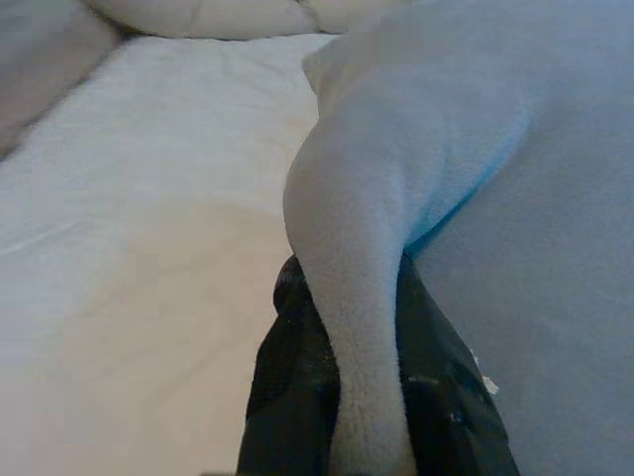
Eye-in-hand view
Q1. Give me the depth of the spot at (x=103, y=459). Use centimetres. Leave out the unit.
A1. 25.4

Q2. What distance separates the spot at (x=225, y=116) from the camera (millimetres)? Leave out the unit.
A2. 635

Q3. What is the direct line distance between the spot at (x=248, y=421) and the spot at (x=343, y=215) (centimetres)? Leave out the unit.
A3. 3.6

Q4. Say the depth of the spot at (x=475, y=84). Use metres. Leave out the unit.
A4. 0.121

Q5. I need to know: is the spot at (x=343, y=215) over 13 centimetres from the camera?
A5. no

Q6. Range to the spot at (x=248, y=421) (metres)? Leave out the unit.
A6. 0.057

